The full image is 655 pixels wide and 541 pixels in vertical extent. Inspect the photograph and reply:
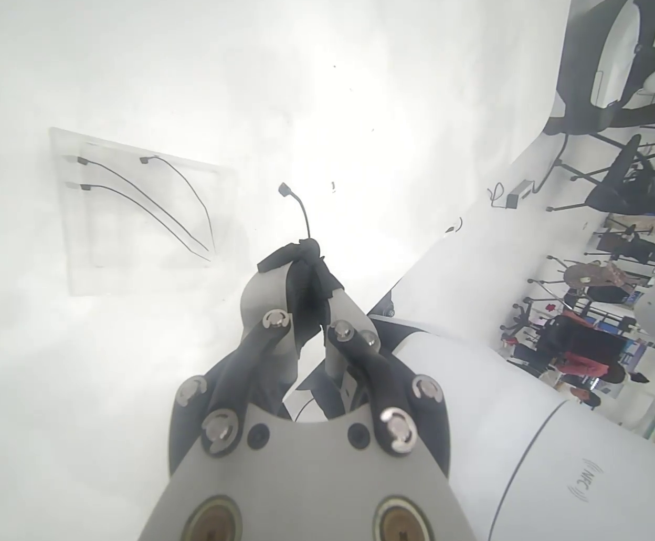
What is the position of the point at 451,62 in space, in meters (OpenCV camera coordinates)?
(0.151, -0.257, 0.298)

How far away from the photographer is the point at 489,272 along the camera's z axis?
8.163ft

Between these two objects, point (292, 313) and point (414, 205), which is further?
point (414, 205)

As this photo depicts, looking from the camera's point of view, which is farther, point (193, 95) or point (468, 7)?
point (468, 7)

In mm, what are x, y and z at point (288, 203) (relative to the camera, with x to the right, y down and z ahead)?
(-41, -70, 239)

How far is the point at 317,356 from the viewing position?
35.1cm

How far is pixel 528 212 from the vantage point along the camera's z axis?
247.2 cm

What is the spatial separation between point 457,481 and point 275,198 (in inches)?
15.32

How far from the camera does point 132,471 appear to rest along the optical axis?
244 mm

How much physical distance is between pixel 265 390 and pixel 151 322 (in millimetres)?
186

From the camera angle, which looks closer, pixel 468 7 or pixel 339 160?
pixel 339 160

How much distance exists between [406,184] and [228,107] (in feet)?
0.785

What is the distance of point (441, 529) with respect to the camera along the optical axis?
0.048 meters

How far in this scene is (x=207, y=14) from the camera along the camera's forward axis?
156mm

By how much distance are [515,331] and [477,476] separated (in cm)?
397.0

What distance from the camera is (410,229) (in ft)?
1.213

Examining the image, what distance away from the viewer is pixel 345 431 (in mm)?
62

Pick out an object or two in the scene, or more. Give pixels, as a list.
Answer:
- clear tray (123,272)
- black zip tie (302,210)
